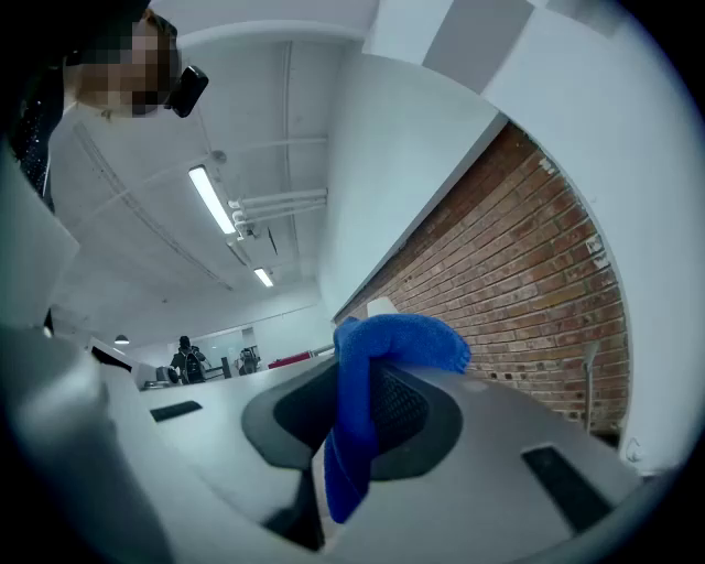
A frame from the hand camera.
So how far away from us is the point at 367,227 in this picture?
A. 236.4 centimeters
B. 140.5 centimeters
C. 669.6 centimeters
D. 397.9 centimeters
B
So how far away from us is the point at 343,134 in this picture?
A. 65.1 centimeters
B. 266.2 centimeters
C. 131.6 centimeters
C
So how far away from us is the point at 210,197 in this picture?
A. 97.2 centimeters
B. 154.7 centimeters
B
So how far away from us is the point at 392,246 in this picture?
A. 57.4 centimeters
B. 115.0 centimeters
B
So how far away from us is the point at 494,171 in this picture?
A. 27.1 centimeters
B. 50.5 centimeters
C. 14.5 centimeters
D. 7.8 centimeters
B
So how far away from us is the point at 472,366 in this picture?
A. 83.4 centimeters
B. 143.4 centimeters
A
